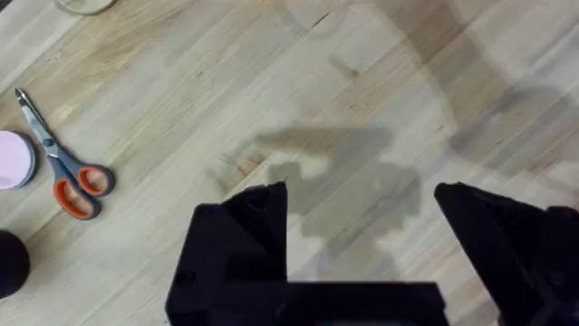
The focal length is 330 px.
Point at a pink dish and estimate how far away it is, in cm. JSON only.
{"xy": [14, 158], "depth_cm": 45.4}
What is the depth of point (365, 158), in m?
0.433
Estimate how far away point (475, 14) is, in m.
0.424
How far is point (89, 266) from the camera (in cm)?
45.6
